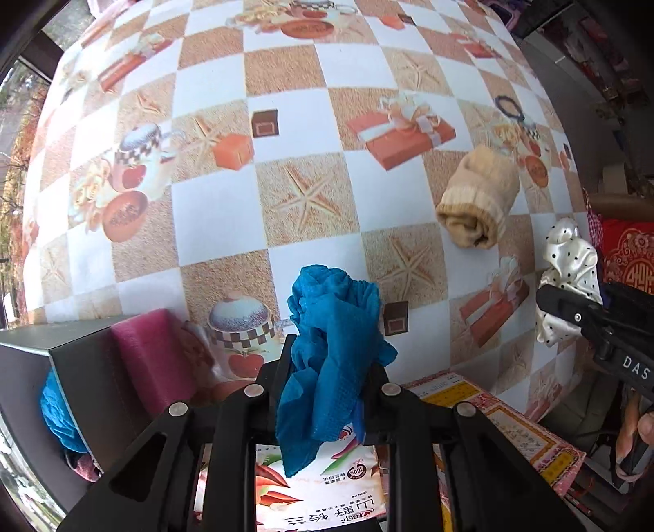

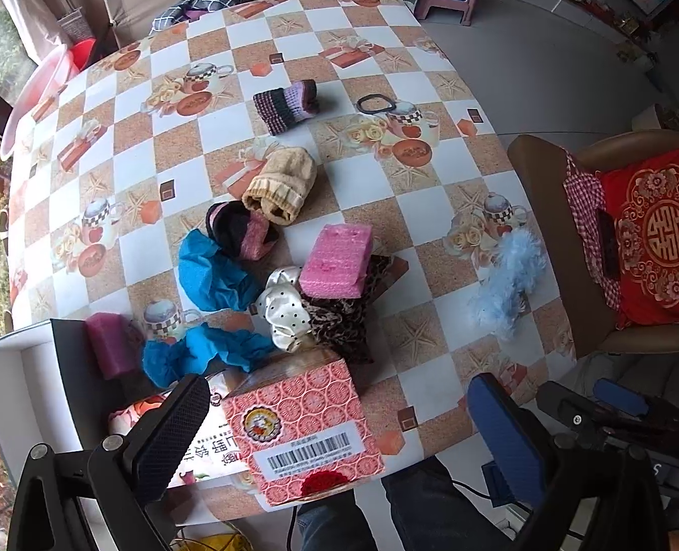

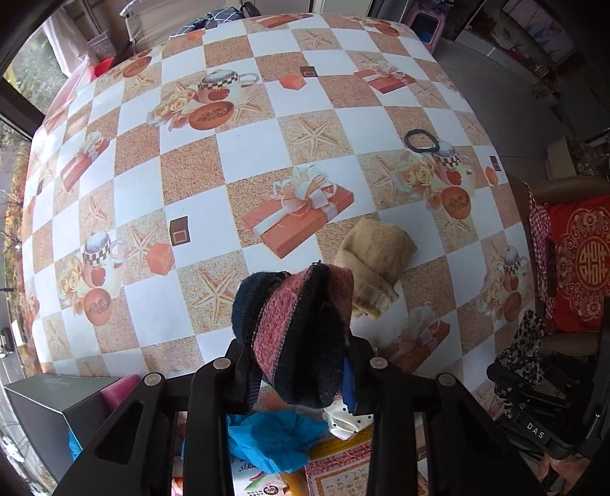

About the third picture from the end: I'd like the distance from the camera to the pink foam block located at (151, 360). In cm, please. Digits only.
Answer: 12.2
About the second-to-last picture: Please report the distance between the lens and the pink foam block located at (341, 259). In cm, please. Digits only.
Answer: 23.4
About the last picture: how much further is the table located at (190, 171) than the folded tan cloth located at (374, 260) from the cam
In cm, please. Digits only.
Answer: 4.4
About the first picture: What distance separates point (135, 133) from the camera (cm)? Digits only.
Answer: 14.5
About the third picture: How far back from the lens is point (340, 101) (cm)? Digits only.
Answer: 22.2
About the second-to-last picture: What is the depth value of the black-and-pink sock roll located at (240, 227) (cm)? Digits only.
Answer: 28.3
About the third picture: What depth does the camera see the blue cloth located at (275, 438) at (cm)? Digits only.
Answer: 13.9
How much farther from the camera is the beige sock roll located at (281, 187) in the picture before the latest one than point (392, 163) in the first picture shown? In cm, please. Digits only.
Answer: 10.1
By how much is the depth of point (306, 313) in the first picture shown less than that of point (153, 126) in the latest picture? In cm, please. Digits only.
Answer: 10.8
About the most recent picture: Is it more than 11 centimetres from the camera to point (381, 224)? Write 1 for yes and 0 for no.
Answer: 1
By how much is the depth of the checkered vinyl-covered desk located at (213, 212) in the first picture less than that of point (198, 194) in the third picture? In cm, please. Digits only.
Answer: 4.1
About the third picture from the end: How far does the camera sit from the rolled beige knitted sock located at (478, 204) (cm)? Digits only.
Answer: 13.1
